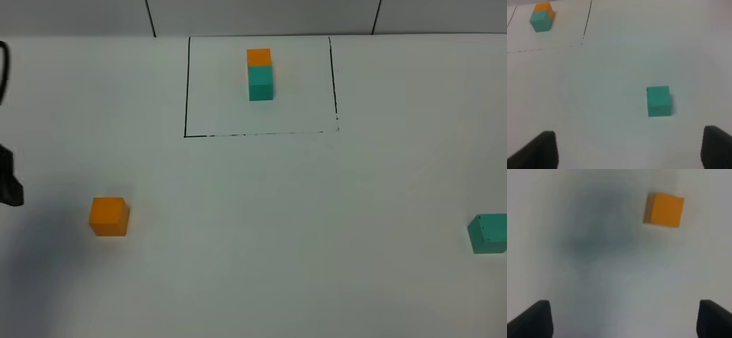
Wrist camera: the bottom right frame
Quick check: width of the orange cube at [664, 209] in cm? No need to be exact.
5 cm
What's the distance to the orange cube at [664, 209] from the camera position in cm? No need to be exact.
29 cm
